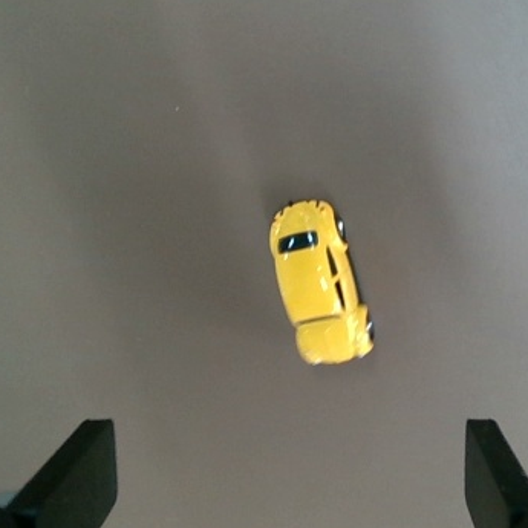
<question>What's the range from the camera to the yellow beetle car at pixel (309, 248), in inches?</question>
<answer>Roughly 14.1 in from the viewpoint.</answer>
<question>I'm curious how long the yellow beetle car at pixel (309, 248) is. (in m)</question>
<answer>0.105 m.</answer>
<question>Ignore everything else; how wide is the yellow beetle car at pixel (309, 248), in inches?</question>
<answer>Something like 1.8 in.</answer>
